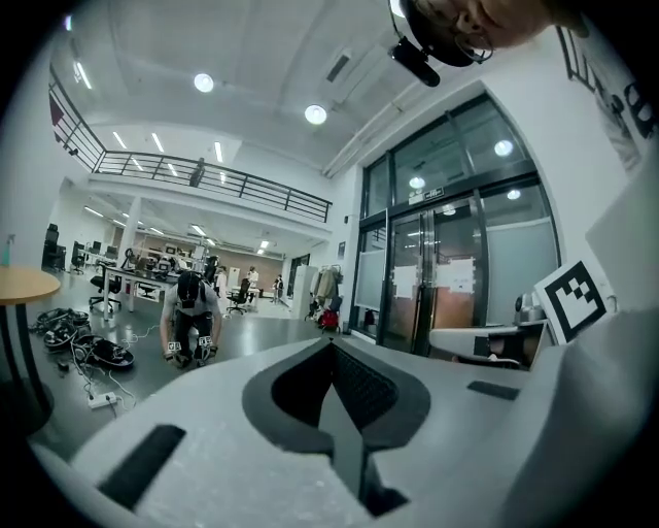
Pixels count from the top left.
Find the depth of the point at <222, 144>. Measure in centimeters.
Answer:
I'd estimate 449.6 centimeters.
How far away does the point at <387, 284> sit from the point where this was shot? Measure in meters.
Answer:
Roughly 2.939 meters from the viewpoint.
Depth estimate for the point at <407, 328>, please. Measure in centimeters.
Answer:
239.8 centimeters or so.
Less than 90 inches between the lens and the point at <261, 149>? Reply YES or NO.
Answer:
NO
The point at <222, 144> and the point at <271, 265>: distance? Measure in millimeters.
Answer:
Approximately 5920 millimeters.
